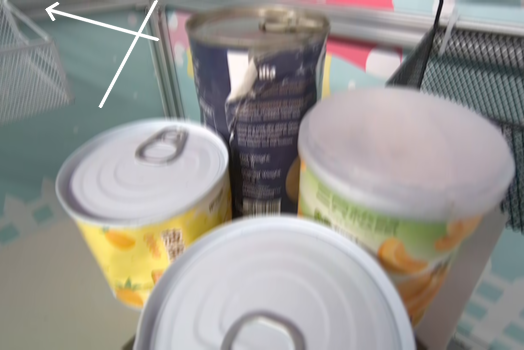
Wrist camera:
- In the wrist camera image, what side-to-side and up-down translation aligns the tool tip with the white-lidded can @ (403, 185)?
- 40 mm to the right and 48 mm up
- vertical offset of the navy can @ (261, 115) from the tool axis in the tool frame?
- 52 mm up
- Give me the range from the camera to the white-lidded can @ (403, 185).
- roughly 85 mm
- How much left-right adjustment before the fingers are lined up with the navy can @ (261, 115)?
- 4 mm to the left
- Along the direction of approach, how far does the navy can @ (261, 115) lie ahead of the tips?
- roughly 78 mm
